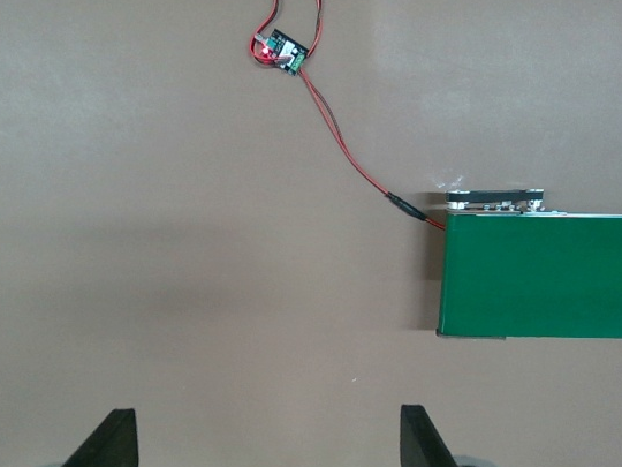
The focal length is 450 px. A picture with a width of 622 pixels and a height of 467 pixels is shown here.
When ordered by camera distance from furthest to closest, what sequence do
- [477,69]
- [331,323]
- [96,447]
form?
[331,323] > [477,69] > [96,447]

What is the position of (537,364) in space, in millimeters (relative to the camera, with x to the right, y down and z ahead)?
(317, 184, 623)

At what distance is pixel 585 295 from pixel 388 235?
0.241 metres

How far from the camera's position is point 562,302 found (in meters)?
0.531

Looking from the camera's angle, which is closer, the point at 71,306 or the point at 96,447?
the point at 96,447

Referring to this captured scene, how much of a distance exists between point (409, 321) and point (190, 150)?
37.2 centimetres

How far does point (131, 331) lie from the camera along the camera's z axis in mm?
628

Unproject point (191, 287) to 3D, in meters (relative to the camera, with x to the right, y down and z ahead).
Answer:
(-0.166, 0.075, 0.613)

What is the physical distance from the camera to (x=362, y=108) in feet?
1.847

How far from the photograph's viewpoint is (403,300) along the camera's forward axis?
0.610 meters

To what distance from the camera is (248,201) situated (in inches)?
23.17

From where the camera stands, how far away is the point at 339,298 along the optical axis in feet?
2.005

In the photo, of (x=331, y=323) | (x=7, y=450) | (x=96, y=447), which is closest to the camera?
(x=96, y=447)

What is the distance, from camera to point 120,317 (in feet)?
2.049

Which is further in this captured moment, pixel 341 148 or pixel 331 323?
pixel 331 323

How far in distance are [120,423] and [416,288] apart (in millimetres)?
514

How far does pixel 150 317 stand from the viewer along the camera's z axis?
62.3cm

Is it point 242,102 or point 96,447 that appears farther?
point 242,102

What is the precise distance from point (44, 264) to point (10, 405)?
0.239 metres

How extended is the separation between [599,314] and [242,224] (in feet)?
1.483

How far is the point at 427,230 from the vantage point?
59.1 centimetres

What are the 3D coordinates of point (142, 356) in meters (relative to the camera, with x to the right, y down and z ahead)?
(-0.246, 0.179, 0.635)

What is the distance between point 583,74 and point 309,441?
2.001 ft
